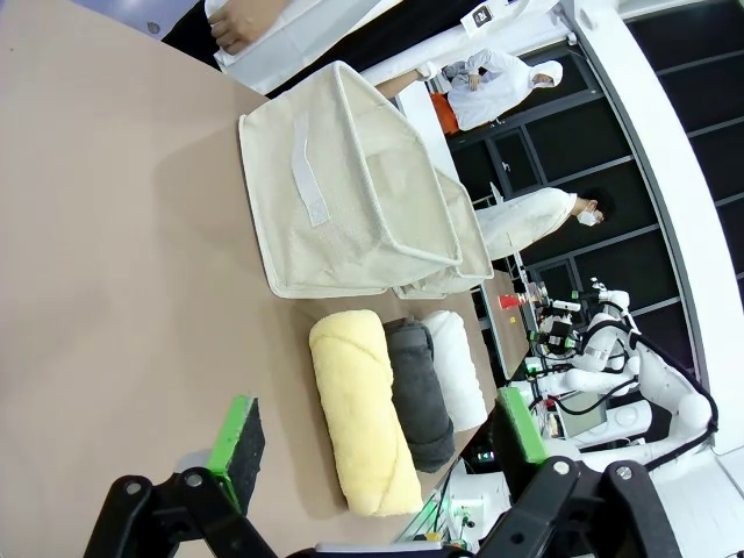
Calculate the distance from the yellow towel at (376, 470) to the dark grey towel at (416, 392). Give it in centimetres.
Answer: 15.8
